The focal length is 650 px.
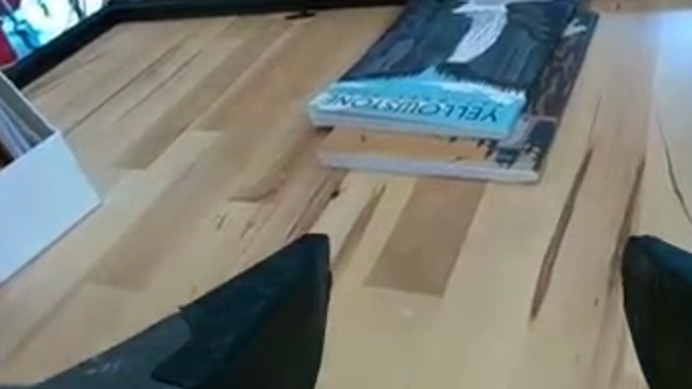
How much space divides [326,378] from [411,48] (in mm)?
272

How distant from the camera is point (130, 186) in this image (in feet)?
1.590

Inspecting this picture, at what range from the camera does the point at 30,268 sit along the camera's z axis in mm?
438

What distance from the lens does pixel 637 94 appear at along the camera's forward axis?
40.7cm

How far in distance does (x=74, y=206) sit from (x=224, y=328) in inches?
16.59

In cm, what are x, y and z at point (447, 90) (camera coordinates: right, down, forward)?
(6.8, -6.9, 42.4)

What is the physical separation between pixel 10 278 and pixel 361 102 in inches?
9.93

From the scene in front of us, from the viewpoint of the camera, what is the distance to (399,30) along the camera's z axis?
1.682 ft

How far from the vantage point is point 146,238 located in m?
0.429

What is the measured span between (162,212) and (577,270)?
10.79 inches

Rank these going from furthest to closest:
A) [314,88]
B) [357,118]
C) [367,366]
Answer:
1. [314,88]
2. [357,118]
3. [367,366]

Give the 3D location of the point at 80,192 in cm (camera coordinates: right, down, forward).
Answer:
(-18.2, -0.2, 46.3)

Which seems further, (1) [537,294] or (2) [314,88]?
(2) [314,88]

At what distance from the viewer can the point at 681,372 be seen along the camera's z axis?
0.084 meters

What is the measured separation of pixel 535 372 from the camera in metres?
0.273

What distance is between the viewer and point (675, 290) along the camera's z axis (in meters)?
0.085

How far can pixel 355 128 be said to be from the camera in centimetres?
45.2

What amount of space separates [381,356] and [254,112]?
10.94 inches

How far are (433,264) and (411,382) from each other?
2.80 inches

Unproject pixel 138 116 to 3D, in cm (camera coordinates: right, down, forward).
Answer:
(-17.9, -6.9, 57.7)

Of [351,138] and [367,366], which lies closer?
[367,366]

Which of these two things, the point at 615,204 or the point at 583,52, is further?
the point at 583,52

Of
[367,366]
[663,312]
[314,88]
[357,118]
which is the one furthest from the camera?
[314,88]
